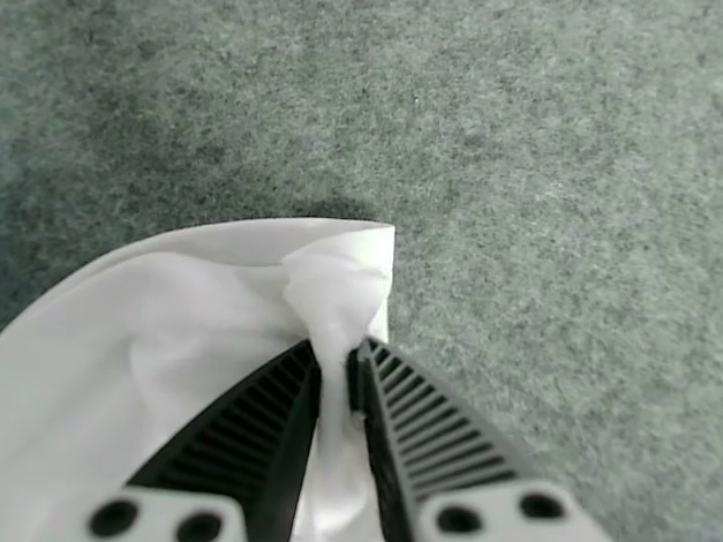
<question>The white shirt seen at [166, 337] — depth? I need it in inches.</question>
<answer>I'd estimate 5.5 inches.</answer>
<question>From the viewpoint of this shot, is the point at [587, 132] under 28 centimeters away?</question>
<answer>Yes.</answer>
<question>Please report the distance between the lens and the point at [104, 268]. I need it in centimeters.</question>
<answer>Estimated at 13.3 centimeters.</answer>
